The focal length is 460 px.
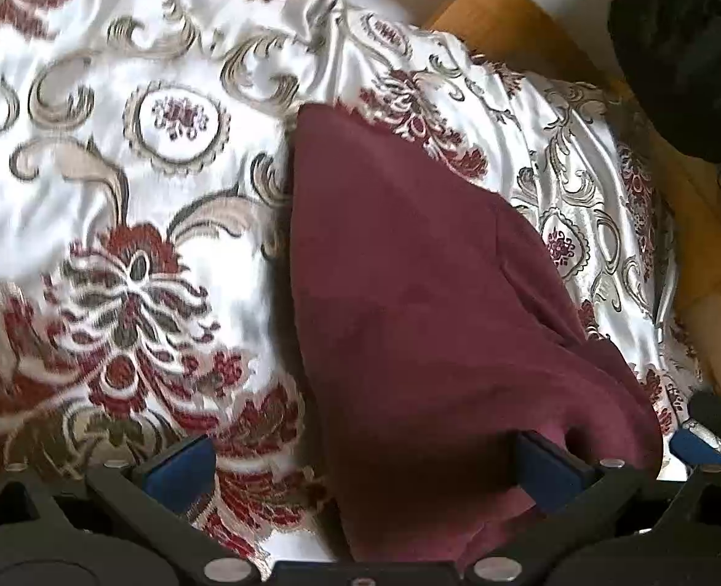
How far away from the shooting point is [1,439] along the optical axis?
0.372 ft

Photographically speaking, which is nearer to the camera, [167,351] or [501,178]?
[167,351]

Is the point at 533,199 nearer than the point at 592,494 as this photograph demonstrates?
No

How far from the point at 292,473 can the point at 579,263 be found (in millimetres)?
342

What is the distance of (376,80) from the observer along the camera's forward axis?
36.0cm

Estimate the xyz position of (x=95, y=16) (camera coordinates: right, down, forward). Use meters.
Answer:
(-0.172, -0.186, 0.227)

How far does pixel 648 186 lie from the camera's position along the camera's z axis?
494 millimetres

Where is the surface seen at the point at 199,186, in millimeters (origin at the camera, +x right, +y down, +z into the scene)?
(-84, -57, 229)

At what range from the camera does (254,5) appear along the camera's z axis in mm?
340

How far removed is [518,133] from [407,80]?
13.0 centimetres

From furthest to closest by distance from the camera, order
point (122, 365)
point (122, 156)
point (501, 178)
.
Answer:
point (501, 178)
point (122, 156)
point (122, 365)

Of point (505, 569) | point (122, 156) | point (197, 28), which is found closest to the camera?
point (505, 569)

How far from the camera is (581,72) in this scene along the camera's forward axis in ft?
1.927

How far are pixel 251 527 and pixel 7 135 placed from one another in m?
0.209

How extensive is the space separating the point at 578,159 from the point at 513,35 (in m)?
0.220

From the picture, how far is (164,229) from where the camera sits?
20.6 centimetres

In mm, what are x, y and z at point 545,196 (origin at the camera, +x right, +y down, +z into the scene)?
(181, -98, 425)

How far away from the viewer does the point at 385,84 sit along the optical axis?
36.4 centimetres

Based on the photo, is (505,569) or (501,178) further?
(501,178)

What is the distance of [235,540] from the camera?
0.139 m

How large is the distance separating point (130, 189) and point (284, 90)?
0.146m

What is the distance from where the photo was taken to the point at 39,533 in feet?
0.189

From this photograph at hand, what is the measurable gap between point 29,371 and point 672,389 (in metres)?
0.490
